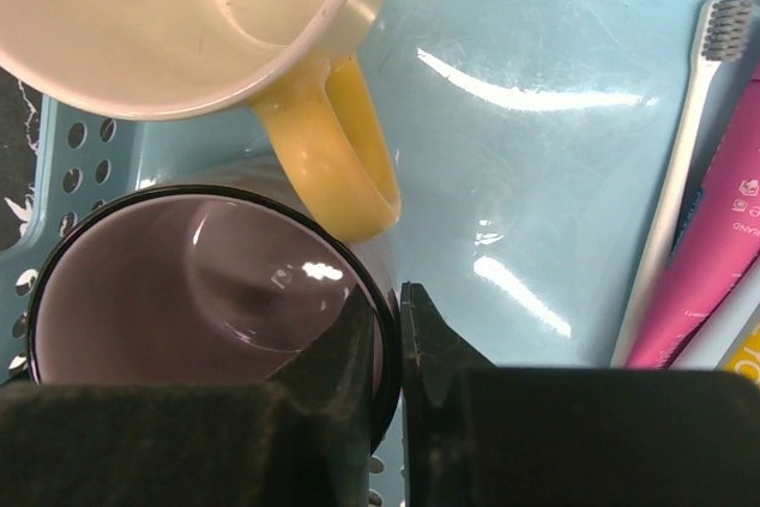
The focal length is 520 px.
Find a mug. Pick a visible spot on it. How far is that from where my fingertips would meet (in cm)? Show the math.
Where the fingertips would meet: at (369, 286), depth: about 14.9 cm
Mug: at (195, 284), depth: about 16.9 cm
Forward = object depth - fingertip depth = 16.9 - 14.9 = 2.0 cm
Right of the fingertips: about -5.8 cm
Down from the fingertips: about 0.2 cm
Total distance = sqrt(forward^2 + right^2 + down^2) = sqrt(2.0^2 + (-5.8)^2 + 0.2^2) = 6.1 cm
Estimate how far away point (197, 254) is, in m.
0.168
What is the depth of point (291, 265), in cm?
17.5
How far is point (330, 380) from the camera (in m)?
0.078
